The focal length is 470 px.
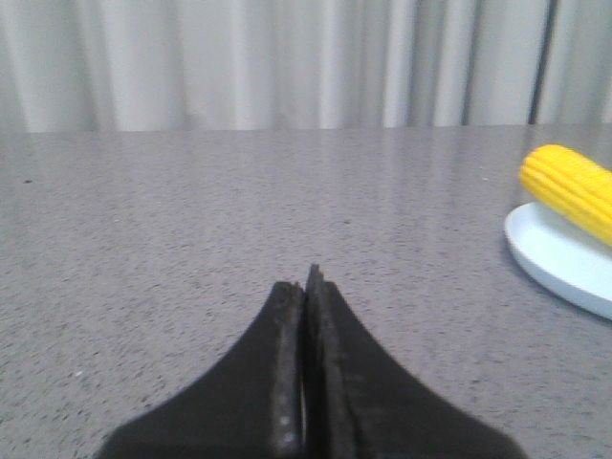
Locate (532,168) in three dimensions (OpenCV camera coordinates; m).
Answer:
(0.198, -0.035, 0.415)

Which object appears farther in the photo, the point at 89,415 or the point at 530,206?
the point at 530,206

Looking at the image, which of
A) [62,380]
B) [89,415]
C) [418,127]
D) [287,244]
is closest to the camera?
[89,415]

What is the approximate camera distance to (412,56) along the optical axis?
733 millimetres

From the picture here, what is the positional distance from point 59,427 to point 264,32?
23.18 inches

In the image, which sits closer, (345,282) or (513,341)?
(513,341)

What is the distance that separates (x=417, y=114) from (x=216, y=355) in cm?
60.7

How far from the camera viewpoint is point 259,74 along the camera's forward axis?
707 millimetres

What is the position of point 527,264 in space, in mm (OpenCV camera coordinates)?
(160, 41, 342)

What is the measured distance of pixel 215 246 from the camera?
39.2cm

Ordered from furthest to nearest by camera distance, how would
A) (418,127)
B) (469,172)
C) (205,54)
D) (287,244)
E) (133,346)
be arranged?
1. (418,127)
2. (205,54)
3. (469,172)
4. (287,244)
5. (133,346)

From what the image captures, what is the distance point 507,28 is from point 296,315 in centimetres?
76.8

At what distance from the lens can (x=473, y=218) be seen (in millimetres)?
445

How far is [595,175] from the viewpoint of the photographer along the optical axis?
1.244 feet

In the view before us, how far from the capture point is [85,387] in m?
0.25

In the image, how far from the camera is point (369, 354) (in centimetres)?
8.3

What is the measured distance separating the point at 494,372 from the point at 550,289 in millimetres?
99

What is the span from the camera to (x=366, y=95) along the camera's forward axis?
756 millimetres

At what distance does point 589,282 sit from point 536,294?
0.04 metres

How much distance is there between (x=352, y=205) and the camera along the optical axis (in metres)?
0.47

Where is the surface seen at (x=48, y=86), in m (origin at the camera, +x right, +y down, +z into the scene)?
(-0.373, -0.175, 0.682)

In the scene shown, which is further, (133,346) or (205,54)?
(205,54)

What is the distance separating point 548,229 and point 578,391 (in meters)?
0.19
